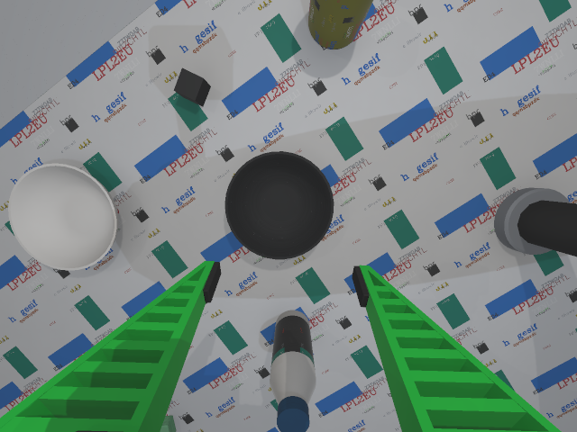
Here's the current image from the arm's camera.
Q: What's the depth of the bowl @ x=279, y=205 in this frame? Use centimeters. Just the number.
A: 34.9
Q: What's the z-distance of the block @ x=192, y=87 from the camera? Use centimeters. Just the number.
A: 30.4
Q: depth from camera for the bottle @ x=292, y=371
Use centimeters. Just the number.
A: 26.3
Q: Let me know the depth of the surface at x=435, y=191. Use centimeters. Just the number.
A: 34.7
Q: From the camera, how far is the surface at x=262, y=259? Use centimeters. Just the number.
A: 36.5
Q: Depth of the surface at x=349, y=51 from the viewer? Use centimeters. Just the number.
A: 32.2
